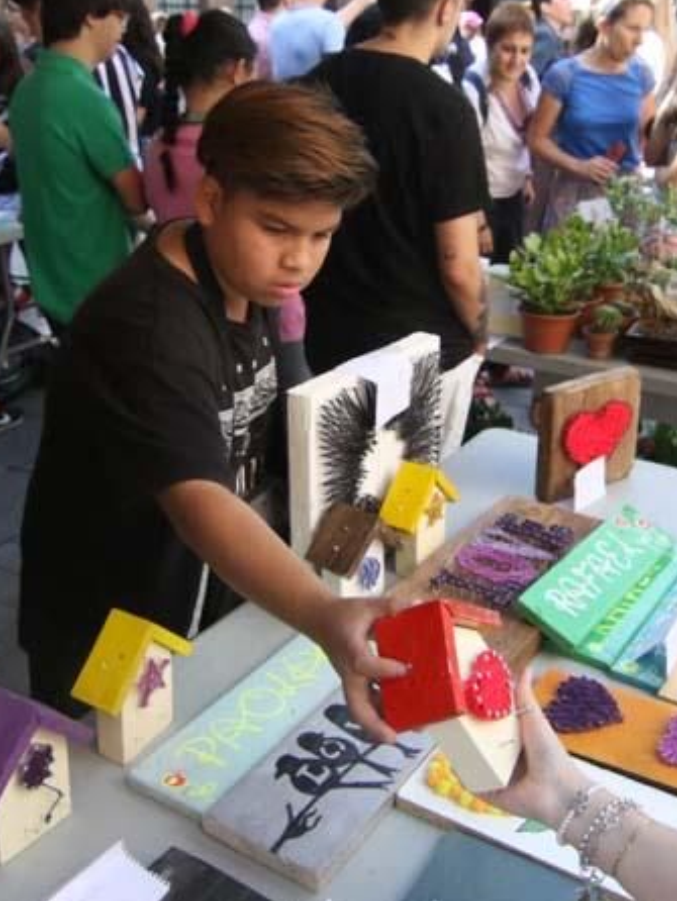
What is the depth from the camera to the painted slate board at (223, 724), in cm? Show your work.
Edge pixels: (157, 798), (327, 658)
True size parallel to the image plane ≈ 27.5 cm
Size in pixels = √((327 - 157)² + (798 - 658)²) = 220 px
Focal length ≈ 1060 px
Depth = focal length · true size / size in pixels = 1060 · 27.5 / 220 = 132.5 cm
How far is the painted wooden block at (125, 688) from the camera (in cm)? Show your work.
Edge pixels: (162, 626), (100, 753)
True size parallel to the image plane ≈ 16.8 cm
Size in pixels = √((162 - 100)² + (753 - 626)²) = 141 px
Depth = focal length · true size / size in pixels = 1060 · 16.8 / 141 = 126.3 cm
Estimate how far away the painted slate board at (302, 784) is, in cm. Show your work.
Edge pixels: (347, 710), (241, 853)
True size parallel to the image plane ≈ 20.2 cm
Size in pixels = √((347 - 241)² + (853 - 710)²) = 178 px
Depth = focal length · true size / size in pixels = 1060 · 20.2 / 178 = 120.3 cm
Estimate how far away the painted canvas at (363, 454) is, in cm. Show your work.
Edge pixels: (434, 337), (297, 549)
True size parallel to the image plane ≈ 38.7 cm
Size in pixels = √((434 - 297)² + (549 - 337)²) = 252 px
Depth = focal length · true size / size in pixels = 1060 · 38.7 / 252 = 162.8 cm
